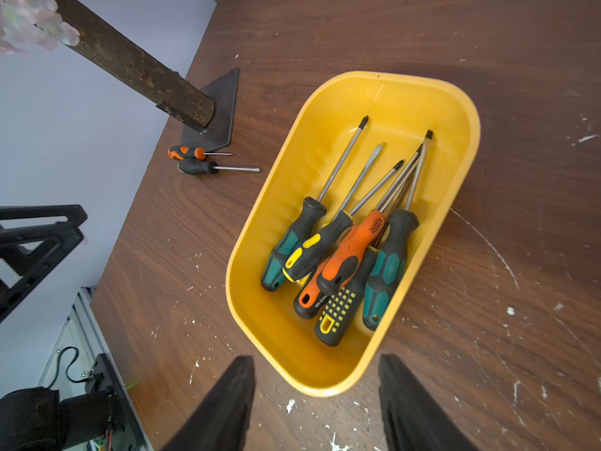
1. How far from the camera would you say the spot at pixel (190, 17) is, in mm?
570 mm
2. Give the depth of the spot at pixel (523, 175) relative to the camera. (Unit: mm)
204 mm
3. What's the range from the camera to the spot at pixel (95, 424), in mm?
408 mm
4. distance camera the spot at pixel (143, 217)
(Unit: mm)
543 mm
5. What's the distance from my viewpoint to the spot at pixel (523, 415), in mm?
172 mm
